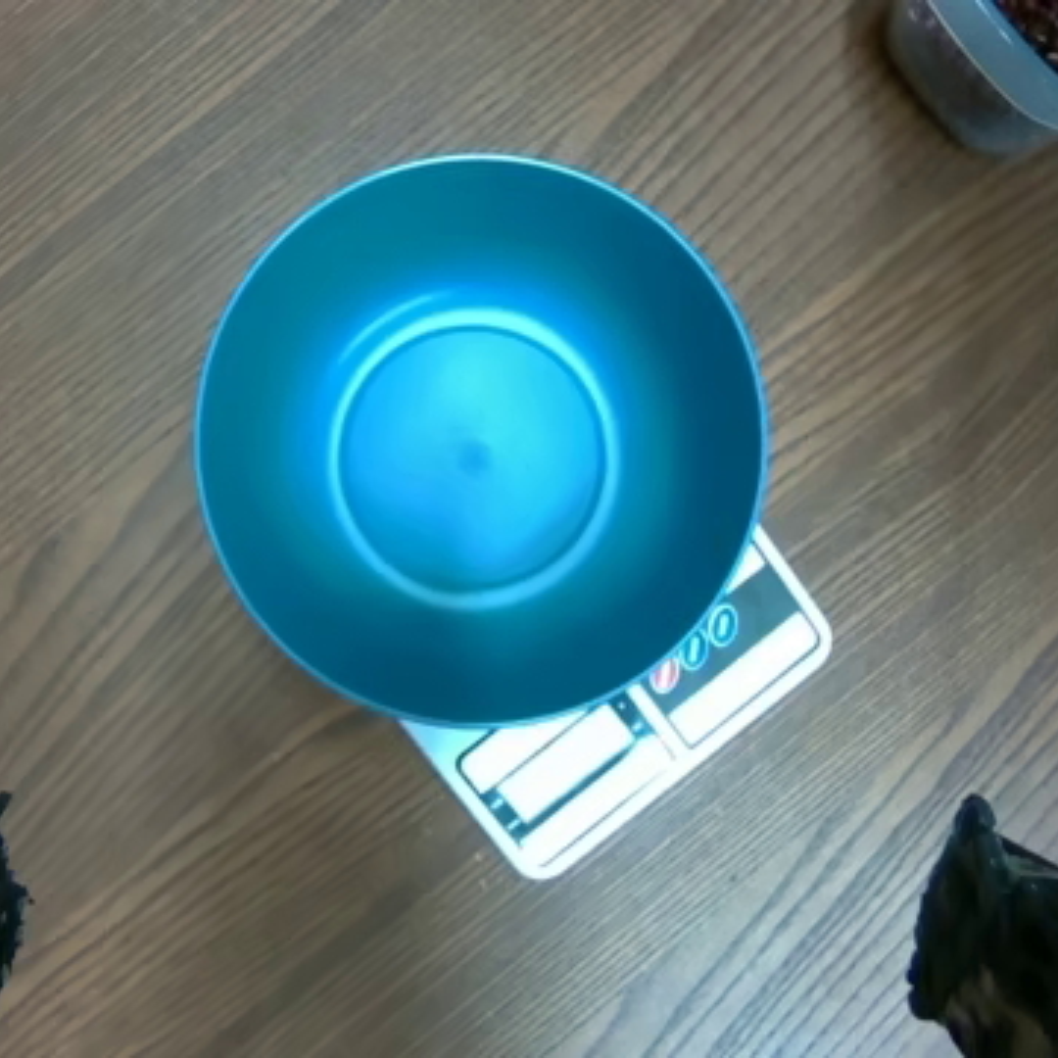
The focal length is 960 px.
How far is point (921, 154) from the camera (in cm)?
39.2
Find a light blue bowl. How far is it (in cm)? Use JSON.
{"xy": [483, 407], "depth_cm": 34.2}
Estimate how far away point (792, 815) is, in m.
0.384
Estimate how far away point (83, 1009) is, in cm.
36.6
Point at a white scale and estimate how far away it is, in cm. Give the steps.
Position in the image: (553, 780)
Endpoints: (469, 806), (806, 592)
Size in pixels = sqrt((806 - 469)**2 + (806 - 592)**2) = 399 px
Real size ~ 15.3 cm
Distance from the camera = focal length * real size / size in pixels = 960 * 15.3 / 399 = 36.8 cm
